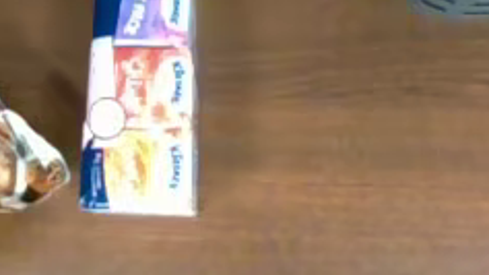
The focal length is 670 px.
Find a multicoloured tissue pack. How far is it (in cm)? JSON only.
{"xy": [141, 149], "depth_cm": 43.4}
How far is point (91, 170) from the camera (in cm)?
43.8
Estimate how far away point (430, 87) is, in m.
0.47
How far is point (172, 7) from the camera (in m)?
0.45
